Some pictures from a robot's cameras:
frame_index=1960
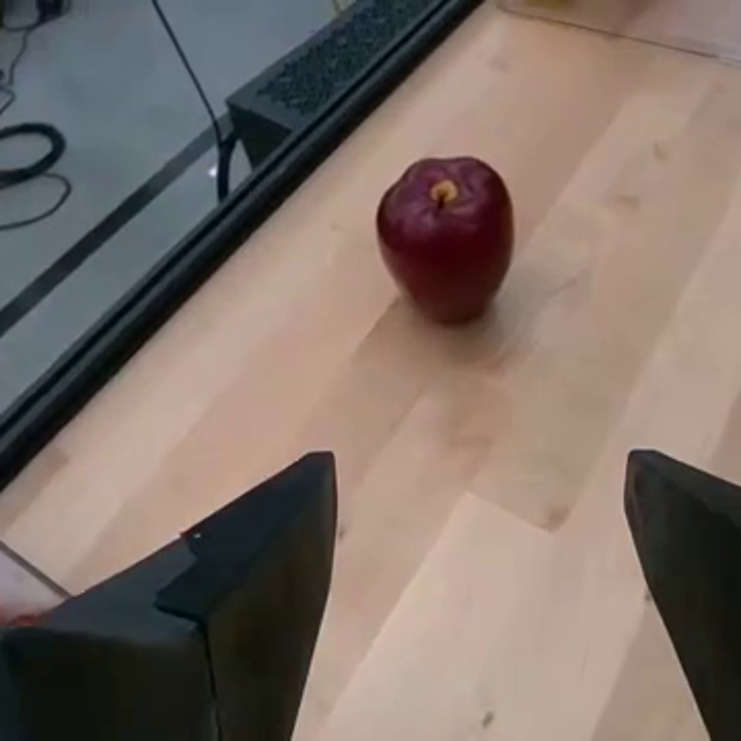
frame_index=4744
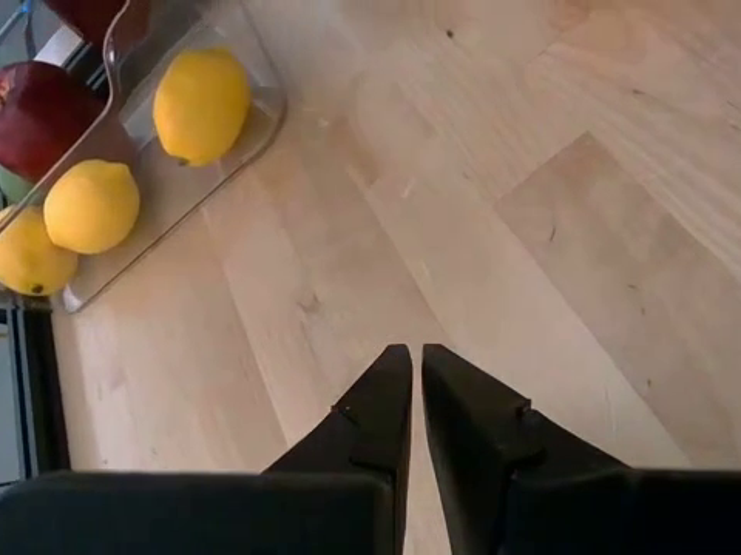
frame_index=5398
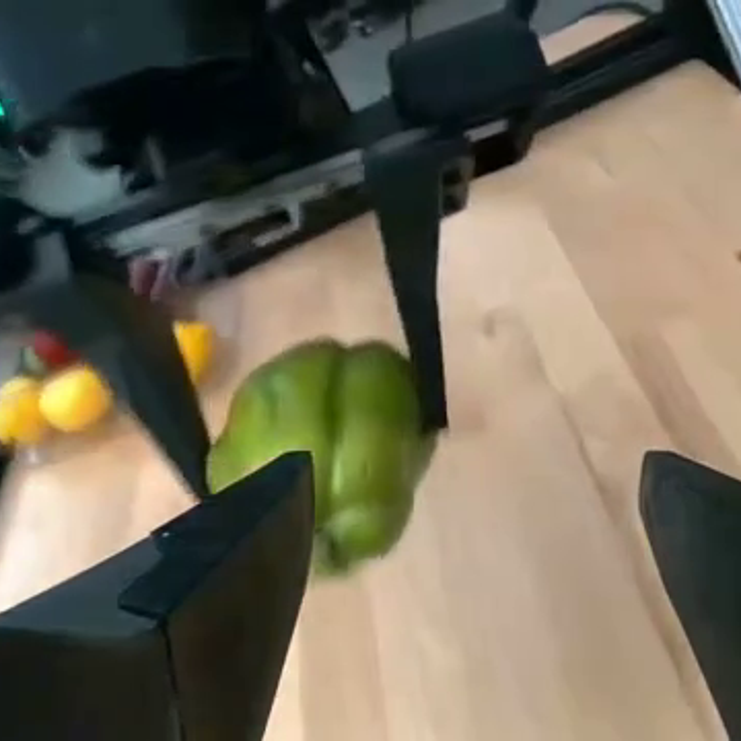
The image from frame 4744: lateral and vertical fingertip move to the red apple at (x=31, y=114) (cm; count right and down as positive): -21.9, -4.9
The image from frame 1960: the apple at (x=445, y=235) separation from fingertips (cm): 22.2
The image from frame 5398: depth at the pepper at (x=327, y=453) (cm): 16.0
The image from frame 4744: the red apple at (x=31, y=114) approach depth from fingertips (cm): 21.7
